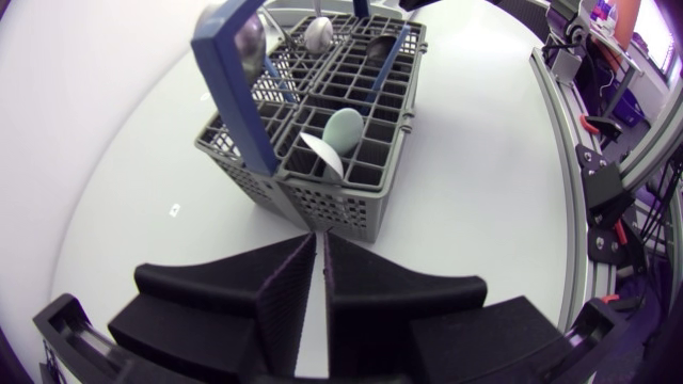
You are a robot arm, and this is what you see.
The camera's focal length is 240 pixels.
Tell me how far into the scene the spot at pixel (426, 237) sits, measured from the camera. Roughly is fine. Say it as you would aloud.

twenty-two centimetres

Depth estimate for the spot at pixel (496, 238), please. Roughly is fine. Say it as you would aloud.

twenty-one centimetres

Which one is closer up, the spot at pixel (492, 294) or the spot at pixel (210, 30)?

the spot at pixel (210, 30)

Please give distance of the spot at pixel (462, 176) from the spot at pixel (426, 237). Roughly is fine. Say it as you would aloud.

nine centimetres

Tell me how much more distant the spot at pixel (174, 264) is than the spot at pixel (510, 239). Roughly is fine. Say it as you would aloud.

four centimetres

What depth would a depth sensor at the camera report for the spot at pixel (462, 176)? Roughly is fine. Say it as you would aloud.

twenty-five centimetres

